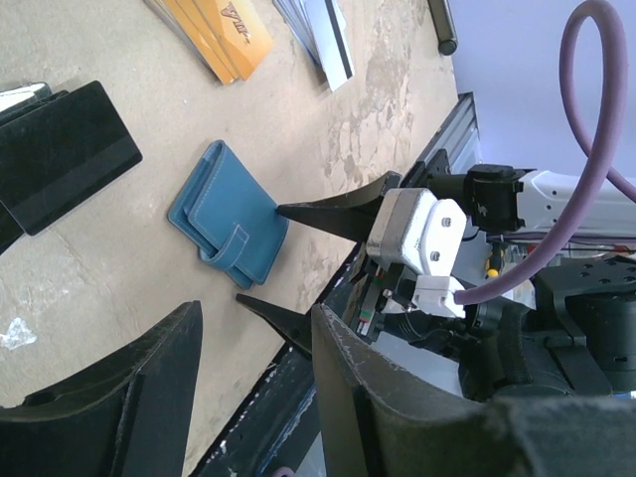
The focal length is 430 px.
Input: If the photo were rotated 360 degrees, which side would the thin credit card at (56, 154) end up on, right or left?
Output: left
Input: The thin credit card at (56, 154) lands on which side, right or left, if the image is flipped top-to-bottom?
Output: left
